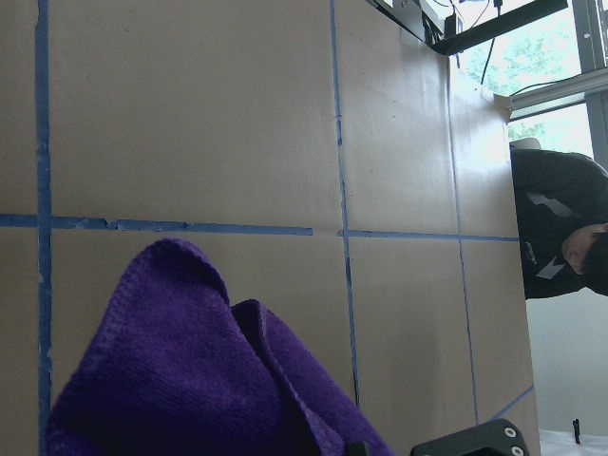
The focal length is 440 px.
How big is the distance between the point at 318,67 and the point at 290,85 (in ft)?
0.257

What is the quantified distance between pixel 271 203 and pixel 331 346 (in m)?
0.209

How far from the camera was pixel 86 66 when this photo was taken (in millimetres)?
386

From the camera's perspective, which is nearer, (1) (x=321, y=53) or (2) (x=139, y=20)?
(2) (x=139, y=20)

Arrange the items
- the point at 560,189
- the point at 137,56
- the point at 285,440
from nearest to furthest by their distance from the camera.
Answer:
the point at 285,440 → the point at 137,56 → the point at 560,189

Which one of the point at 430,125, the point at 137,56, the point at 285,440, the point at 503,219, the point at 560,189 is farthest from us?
the point at 560,189

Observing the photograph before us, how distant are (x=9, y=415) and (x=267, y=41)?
0.477m

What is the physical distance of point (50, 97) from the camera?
36.1 centimetres

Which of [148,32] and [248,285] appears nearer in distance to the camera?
[148,32]

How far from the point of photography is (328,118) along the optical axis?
63.9cm

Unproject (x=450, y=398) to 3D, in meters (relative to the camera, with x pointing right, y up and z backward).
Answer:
(0.274, -0.315, -0.828)

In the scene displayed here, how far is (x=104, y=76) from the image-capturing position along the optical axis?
1.303ft

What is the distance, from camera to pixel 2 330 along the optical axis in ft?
1.047

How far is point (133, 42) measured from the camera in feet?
1.384

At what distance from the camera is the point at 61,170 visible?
0.361 metres

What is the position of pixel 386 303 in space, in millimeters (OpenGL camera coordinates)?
(129, -115, -699)

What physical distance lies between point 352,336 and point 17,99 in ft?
1.574

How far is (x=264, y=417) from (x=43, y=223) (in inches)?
10.46

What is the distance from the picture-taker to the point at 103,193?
38.5cm

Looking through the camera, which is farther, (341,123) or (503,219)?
(503,219)

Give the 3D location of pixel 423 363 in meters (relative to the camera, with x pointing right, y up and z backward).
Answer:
(0.205, -0.230, -0.765)

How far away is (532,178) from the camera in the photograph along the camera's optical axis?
4.699ft

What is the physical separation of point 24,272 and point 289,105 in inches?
14.50
